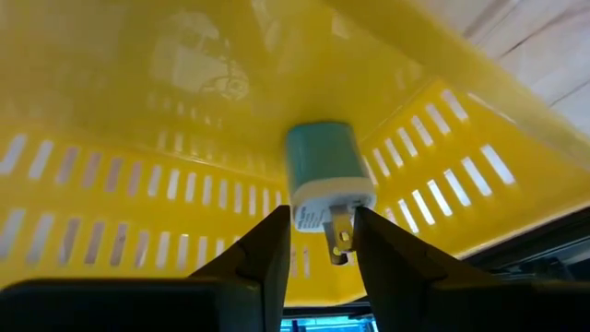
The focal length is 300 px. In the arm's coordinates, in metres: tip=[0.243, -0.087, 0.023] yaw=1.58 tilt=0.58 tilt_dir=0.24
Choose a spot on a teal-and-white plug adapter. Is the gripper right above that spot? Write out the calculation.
Teal-and-white plug adapter: at (322, 175)
Going straight down, the gripper lands at: (324, 218)
Offset right in the picture ≈ 0.000 m
Offset up in the picture ≈ 0.014 m
Picture right, in the arm's axes = (cos(yaw), sin(yaw)) = (cos(1.58), sin(1.58)) = (-0.009, 1.000)
Picture up, in the arm's axes = (-sin(yaw), cos(yaw)) = (-1.000, -0.009)
Move = offset right * picture right + offset up * picture up = 0.000 * (-0.009, 1.000) + 0.014 * (-1.000, -0.009) = (-0.014, 0.000) m
New position = tip + move = (0.243, -0.087) + (-0.014, 0.000) = (0.229, -0.087) m
Length of the move = sqrt((-0.014)^2 + 0.000^2) = 0.014 m
Lined up (within 0.02 m)? 0.014 < 0.02, so yes
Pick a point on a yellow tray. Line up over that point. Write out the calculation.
Yellow tray: at (110, 138)
Going straight down, the gripper lands at: (324, 218)
Offset right in the picture ≈ -0.077 m
Offset up in the picture ≈ 0.014 m
Picture right, in the arm's axes = (cos(yaw), sin(yaw)) = (cos(1.58), sin(1.58)) = (-0.009, 1.000)
Picture up, in the arm's axes = (-sin(yaw), cos(yaw)) = (-1.000, -0.009)
Move = offset right * picture right + offset up * picture up = -0.077 * (-0.009, 1.000) + 0.014 * (-1.000, -0.009) = (-0.013, -0.077) m
New position = tip + move = (0.243, -0.087) + (-0.013, -0.077) = (0.230, -0.164) m
Length of the move = sqrt((-0.013)^2 + (-0.077)^2) = 0.078 m
Already lined up (within 0.02 m)? 0.078 >= 0.02, so no
